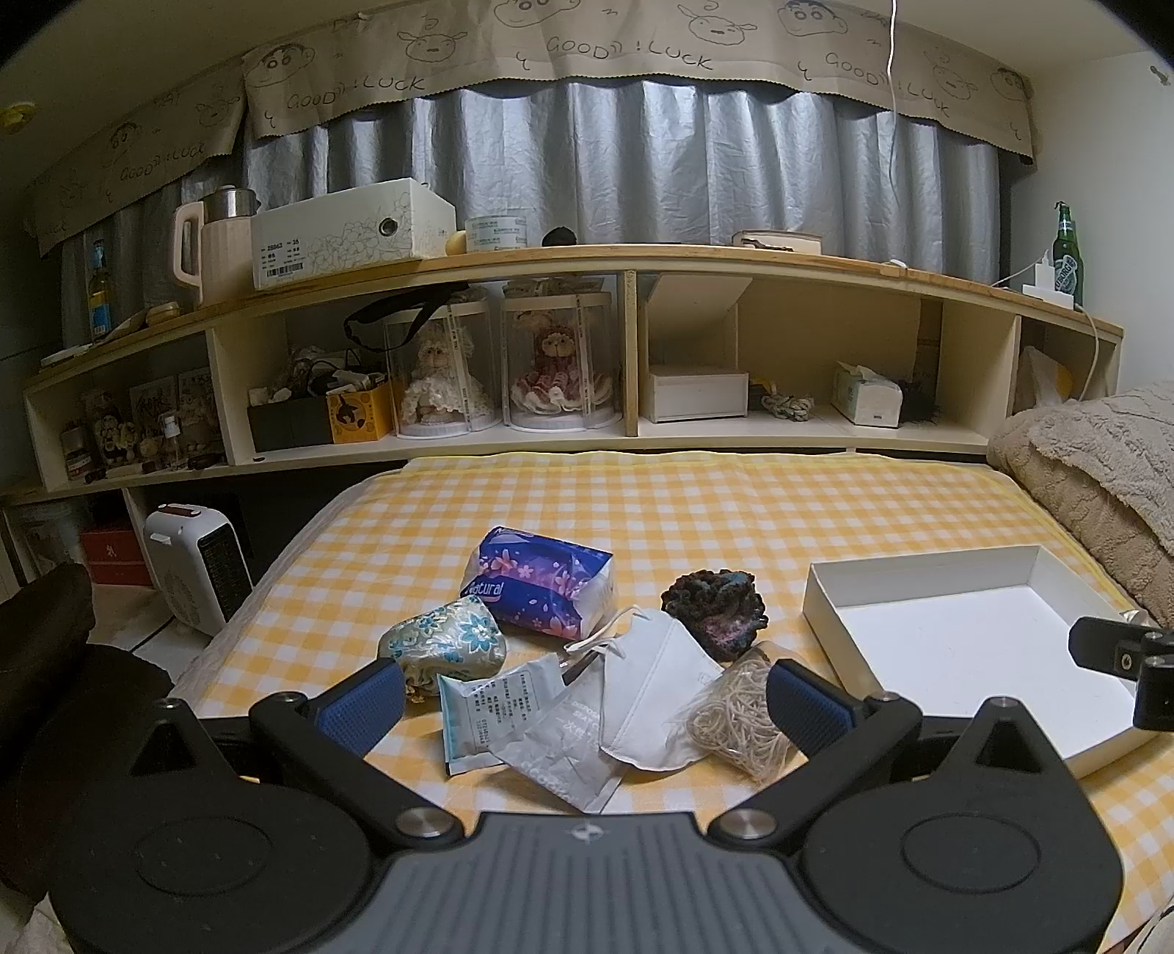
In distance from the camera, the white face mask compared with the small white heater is closer.
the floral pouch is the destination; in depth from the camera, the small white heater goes closer
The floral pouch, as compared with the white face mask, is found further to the left in the image.
